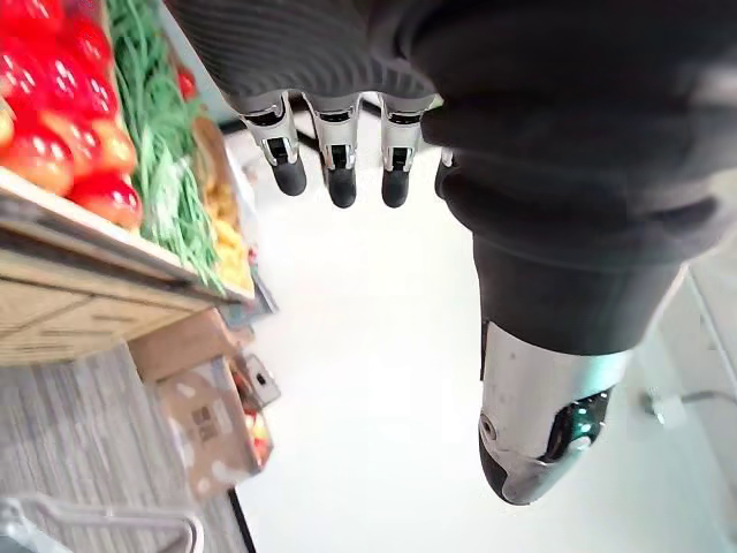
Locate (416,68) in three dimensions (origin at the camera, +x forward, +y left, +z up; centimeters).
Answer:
(6.5, -0.7, 4.0)

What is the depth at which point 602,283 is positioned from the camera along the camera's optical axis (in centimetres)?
7.0

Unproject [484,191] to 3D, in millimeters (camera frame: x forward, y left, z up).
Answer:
(72, -22, 20)

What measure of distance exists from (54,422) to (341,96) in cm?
129.7

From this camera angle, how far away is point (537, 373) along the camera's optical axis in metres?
0.09

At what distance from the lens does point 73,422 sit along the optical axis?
39.72 inches

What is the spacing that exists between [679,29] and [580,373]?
0.07 m

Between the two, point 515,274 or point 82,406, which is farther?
point 82,406

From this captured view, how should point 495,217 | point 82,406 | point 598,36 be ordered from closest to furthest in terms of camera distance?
point 598,36 < point 495,217 < point 82,406

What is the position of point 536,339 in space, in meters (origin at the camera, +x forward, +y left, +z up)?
(0.085, -0.038, -0.013)

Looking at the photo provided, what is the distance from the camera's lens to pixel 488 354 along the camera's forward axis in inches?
3.98

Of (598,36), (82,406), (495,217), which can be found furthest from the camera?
(82,406)

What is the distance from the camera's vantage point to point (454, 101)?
0.07 metres

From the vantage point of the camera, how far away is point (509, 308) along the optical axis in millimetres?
86

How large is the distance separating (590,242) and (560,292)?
0.57 inches

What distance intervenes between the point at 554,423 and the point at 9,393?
49.21 inches

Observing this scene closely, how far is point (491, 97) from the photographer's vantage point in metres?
0.06

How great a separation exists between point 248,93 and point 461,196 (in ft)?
0.22

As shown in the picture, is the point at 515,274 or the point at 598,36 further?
the point at 515,274

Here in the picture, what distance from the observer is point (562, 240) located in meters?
0.07

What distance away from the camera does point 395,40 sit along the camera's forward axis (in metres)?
0.06

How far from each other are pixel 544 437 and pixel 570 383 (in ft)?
0.09

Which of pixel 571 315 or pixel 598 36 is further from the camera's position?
pixel 571 315
